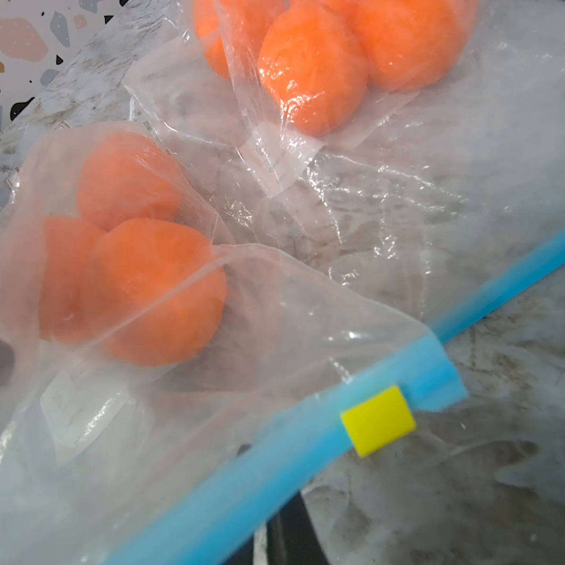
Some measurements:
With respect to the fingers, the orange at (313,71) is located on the right.
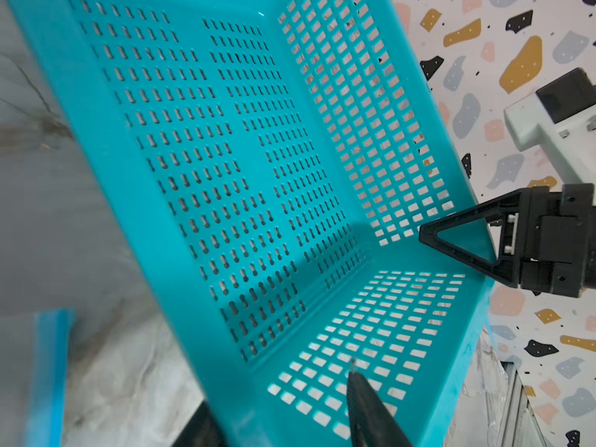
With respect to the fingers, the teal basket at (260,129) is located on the left.
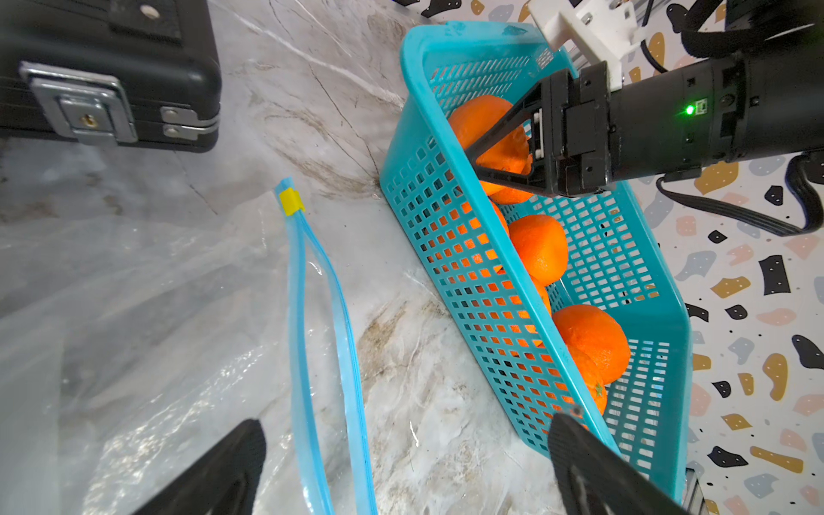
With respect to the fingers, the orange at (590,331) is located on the right.
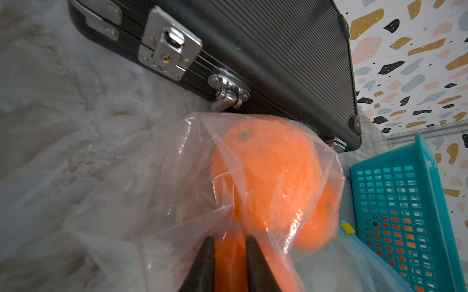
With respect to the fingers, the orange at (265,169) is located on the right.
